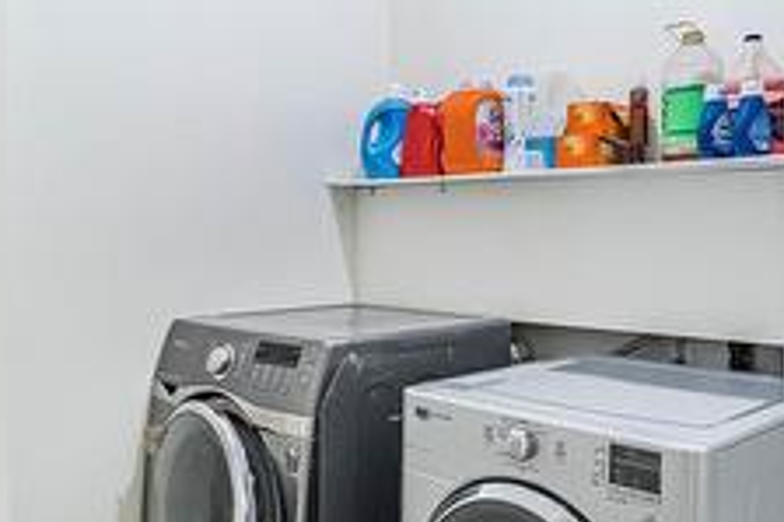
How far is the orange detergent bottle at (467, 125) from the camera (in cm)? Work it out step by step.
Opposite edges: (471, 86), (471, 175)
Actual span ~ 25.8 cm
Apparent span = 175 - 86 = 89 px
Focal length ~ 800 px
Distance from the camera = focal length * actual span / apparent span = 800 * 25.8 / 89 = 231.9 cm
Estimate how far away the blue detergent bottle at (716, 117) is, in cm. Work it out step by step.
Opposite edges: (717, 85), (714, 158)
Actual span ~ 16.6 cm
Apparent span = sqrt((717 - 714)**2 + (158 - 85)**2) = 73 px
Distance from the camera = focal length * actual span / apparent span = 800 * 16.6 / 73 = 181.9 cm
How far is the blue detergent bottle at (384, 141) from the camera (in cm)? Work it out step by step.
Opposite edges: (390, 92), (377, 180)
Actual span ~ 27.8 cm
Apparent span = sqrt((390 - 377)**2 + (180 - 92)**2) = 89 px
Distance from the camera = focal length * actual span / apparent span = 800 * 27.8 / 89 = 249.9 cm
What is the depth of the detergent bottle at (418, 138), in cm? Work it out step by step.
Opposite edges: (421, 98), (421, 177)
Actual span ~ 23.8 cm
Apparent span = 177 - 98 = 79 px
Distance from the camera = focal length * actual span / apparent span = 800 * 23.8 / 79 = 241.0 cm
